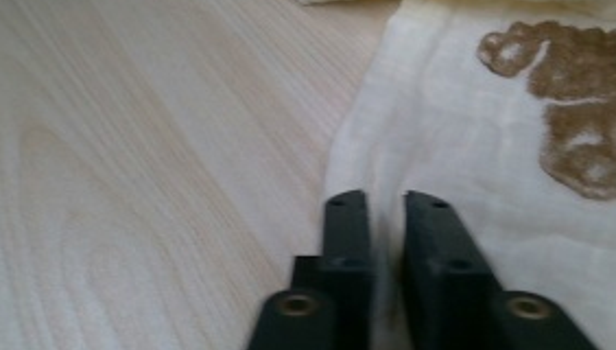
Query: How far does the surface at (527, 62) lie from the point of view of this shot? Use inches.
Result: about 4.8 in
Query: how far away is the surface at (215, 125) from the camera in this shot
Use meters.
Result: about 0.142 m
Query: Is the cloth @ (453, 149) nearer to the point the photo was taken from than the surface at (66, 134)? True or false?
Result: true
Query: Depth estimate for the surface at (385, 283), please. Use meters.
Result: about 0.092 m
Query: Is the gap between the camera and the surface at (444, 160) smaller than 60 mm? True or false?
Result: false
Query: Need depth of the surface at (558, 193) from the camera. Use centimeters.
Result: about 9.5 cm
